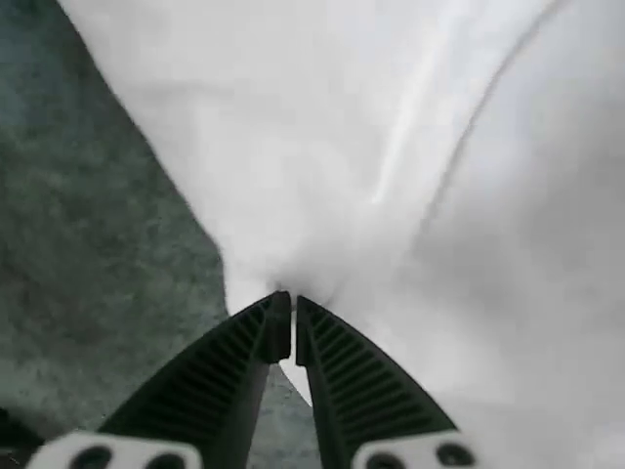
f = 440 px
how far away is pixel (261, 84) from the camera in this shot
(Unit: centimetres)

Roughly 12.4 centimetres.

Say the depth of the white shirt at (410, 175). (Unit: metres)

Roughly 0.134 metres.

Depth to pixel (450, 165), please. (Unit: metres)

Roughly 0.131 metres.

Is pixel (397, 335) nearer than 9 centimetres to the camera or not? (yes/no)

No.

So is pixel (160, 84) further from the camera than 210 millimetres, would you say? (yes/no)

No.

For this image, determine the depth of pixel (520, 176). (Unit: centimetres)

Roughly 13.1 centimetres.

